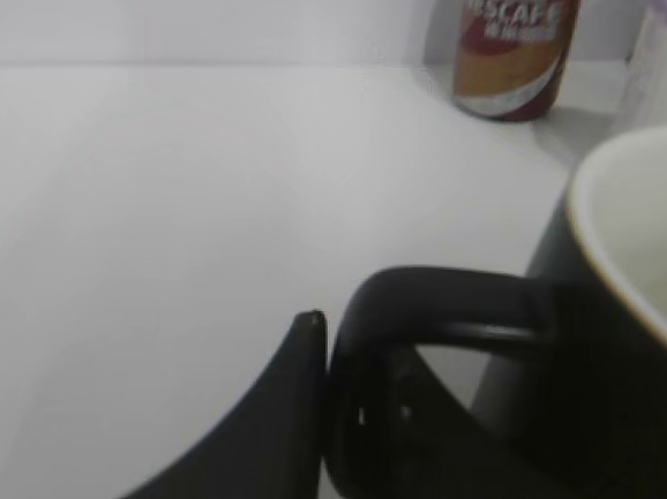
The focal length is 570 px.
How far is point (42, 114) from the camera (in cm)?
29.6
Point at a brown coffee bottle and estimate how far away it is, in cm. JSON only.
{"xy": [517, 29], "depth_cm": 26.8}
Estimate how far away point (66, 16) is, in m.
0.34
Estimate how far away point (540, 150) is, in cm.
27.3
